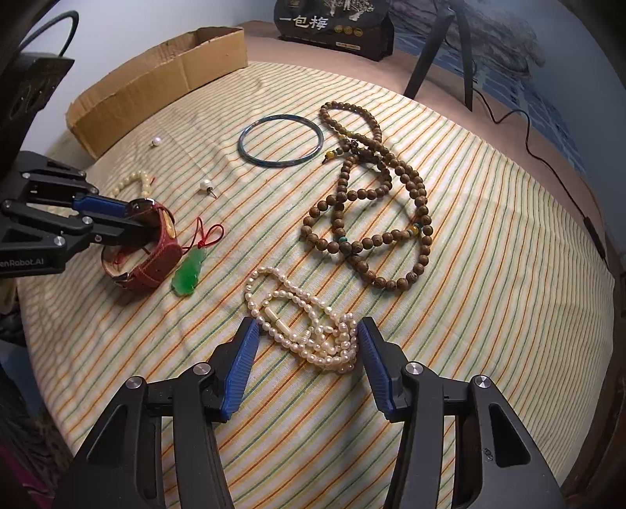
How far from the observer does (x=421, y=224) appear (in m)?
0.14

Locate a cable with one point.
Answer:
(544, 160)

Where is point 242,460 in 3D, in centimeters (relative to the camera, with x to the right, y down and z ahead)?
(-3.4, 10.3, 8.8)

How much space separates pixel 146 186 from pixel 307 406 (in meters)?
0.19

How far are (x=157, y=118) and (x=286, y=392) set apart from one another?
0.31 metres

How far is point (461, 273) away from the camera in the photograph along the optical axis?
0.13 metres

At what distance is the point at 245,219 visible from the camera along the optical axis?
0.14 metres

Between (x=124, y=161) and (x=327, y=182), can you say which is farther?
(x=124, y=161)

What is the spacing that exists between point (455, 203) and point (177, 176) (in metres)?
0.21

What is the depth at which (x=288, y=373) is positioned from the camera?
0.361 ft

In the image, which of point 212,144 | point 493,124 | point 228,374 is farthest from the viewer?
point 493,124

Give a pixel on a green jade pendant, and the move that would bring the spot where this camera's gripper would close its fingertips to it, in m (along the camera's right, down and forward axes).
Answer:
[189,271], offset (-0.071, -0.029, 0.001)

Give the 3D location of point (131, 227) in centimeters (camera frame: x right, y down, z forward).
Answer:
(-11.4, -2.1, 12.4)

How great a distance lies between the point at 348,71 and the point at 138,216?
0.31 meters

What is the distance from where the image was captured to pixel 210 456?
0.04 meters

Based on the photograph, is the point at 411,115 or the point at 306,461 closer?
the point at 306,461

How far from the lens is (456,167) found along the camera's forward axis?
0.557 ft

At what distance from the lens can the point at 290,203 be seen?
0.493 ft

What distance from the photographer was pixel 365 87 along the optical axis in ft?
0.73

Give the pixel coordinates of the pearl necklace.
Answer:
(308, 325)
